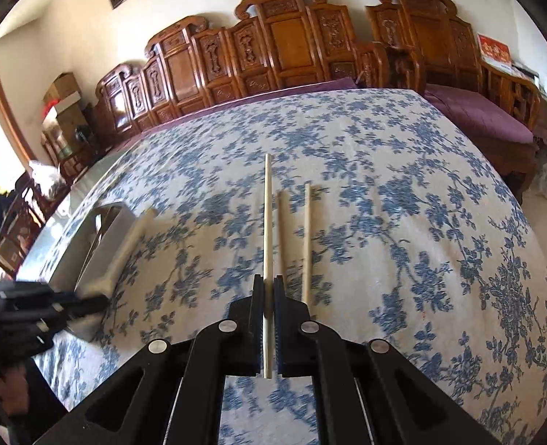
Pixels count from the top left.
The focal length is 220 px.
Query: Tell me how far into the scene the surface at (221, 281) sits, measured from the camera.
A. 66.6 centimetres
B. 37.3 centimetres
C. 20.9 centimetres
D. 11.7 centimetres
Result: C
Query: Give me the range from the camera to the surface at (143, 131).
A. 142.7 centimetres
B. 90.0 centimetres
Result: A
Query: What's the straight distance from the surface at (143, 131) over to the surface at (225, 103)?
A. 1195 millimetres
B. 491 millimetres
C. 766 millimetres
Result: C
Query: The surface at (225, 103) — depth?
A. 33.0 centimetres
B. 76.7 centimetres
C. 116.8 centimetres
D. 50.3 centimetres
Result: C
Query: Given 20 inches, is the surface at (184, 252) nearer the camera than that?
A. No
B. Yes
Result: B
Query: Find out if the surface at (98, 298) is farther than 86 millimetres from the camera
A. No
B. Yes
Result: B
